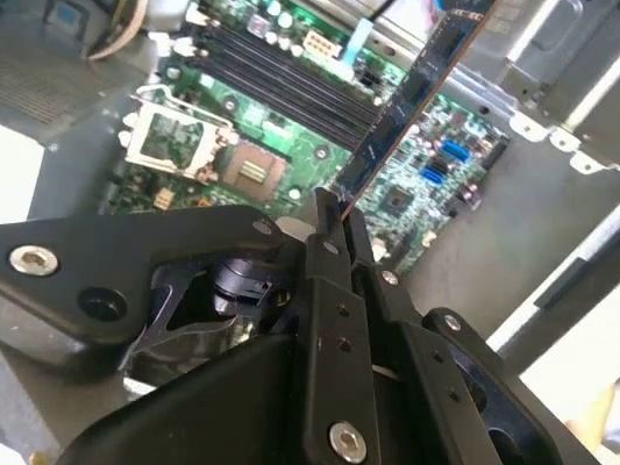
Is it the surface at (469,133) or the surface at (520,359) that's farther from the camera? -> the surface at (469,133)
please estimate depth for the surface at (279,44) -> ~302 millimetres
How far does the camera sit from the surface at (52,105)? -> ~229 millimetres
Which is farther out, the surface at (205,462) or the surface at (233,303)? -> the surface at (233,303)
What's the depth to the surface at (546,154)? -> ~303 millimetres
